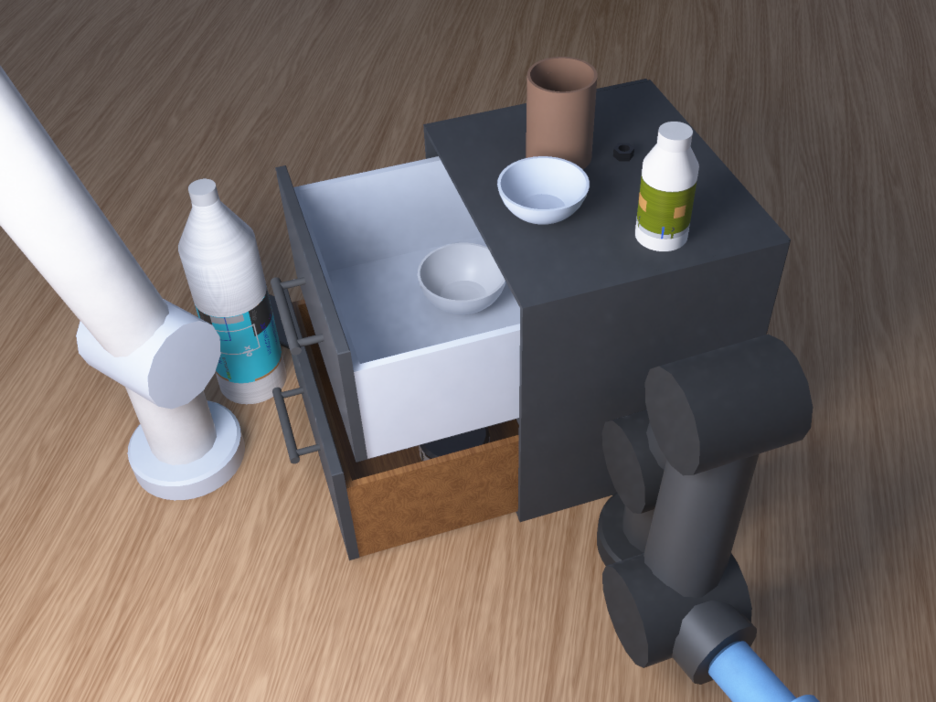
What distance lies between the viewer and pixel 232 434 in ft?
3.998

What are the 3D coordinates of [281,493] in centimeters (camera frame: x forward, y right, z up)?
(119.9, -22.1, -16.9)

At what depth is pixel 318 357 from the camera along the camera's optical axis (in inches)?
51.29

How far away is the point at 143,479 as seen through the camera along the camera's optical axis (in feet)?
3.875

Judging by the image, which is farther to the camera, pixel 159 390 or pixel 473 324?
pixel 473 324

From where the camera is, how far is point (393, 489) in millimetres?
1061

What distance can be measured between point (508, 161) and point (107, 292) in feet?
1.414

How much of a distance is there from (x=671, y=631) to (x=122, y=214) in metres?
1.101

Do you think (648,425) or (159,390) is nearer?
(648,425)

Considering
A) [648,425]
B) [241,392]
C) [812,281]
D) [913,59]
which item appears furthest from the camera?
[913,59]

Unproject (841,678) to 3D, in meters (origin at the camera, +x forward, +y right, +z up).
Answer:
(1.017, 0.376, -0.330)

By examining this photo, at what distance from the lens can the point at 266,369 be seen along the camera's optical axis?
127.1 cm

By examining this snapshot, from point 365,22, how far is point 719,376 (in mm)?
1413

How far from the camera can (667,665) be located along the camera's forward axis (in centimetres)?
103.2

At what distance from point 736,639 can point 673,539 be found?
106 mm

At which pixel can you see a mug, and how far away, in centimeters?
[561, 111], 100.5 centimeters

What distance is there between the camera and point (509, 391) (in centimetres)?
101.1

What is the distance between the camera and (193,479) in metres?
1.174
